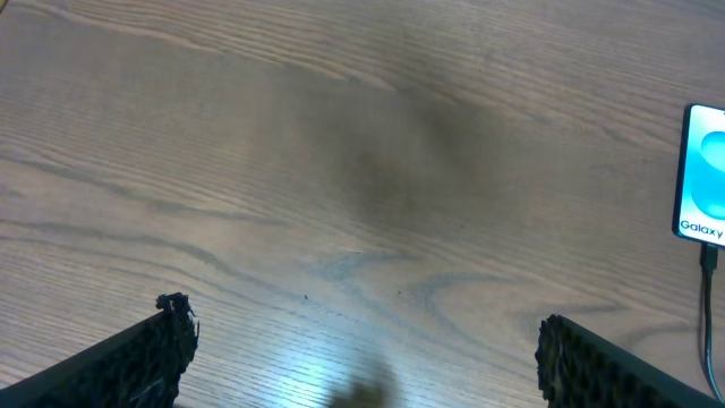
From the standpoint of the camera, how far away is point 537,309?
37.2cm

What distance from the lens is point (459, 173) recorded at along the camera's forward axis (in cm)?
40.5

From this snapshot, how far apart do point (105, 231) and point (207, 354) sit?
0.18m

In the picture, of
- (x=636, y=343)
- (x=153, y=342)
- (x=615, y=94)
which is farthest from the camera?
(x=615, y=94)

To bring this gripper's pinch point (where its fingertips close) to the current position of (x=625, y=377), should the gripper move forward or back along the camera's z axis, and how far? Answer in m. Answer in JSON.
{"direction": "back", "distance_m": 0.028}

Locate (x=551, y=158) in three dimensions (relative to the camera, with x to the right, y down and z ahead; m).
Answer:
(0.206, -0.051, 0.407)

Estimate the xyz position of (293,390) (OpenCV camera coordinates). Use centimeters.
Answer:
(-7.0, 18.3, 36.1)

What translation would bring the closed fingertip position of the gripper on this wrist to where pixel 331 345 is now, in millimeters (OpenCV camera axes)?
(-33, 108, 274)

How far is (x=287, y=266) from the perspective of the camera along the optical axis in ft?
1.27

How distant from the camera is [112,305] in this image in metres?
0.38

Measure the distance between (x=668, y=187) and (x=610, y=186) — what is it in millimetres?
64

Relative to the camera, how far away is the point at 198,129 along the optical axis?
0.42 meters

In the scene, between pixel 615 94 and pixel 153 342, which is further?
pixel 615 94

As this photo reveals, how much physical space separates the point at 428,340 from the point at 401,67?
0.31 meters

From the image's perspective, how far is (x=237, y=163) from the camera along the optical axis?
1.355 feet

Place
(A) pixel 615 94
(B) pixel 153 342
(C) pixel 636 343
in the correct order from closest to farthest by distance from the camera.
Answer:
(B) pixel 153 342, (C) pixel 636 343, (A) pixel 615 94

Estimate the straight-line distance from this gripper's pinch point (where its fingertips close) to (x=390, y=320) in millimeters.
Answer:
291

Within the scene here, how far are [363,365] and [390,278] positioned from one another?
9.0 centimetres

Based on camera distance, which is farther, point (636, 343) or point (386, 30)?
point (386, 30)

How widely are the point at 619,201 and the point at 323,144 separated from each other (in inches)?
12.93

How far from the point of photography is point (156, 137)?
1.386 feet

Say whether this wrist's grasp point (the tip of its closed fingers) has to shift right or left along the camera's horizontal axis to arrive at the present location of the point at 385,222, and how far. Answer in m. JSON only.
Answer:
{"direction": "right", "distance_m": 0.023}

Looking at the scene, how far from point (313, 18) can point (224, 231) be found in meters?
0.28

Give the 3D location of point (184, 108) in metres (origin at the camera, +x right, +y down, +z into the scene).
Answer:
(-0.212, -0.113, 0.430)

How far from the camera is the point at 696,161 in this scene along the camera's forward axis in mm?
394

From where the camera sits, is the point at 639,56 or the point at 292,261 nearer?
the point at 292,261

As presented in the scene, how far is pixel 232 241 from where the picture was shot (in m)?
0.39
